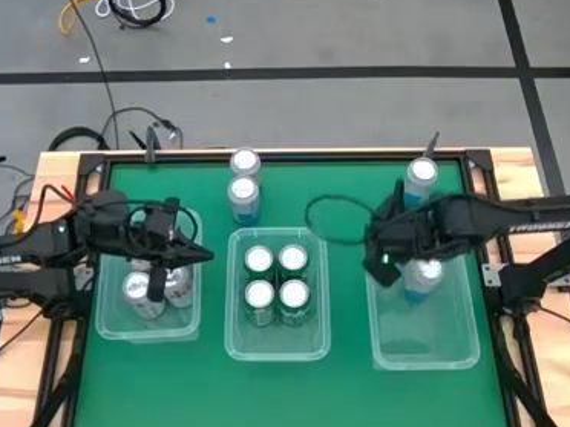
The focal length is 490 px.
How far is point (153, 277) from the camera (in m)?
0.78
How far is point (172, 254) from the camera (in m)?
0.82
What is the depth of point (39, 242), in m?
0.76
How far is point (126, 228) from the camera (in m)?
0.81
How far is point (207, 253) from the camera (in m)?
0.86
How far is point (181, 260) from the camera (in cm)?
85.4
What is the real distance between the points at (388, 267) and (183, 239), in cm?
35.1
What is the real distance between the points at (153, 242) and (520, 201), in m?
0.55
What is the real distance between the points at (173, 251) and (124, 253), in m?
0.08
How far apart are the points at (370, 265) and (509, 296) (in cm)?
30.6
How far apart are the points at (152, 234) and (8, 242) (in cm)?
21.8
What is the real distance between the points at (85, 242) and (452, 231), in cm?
54.5
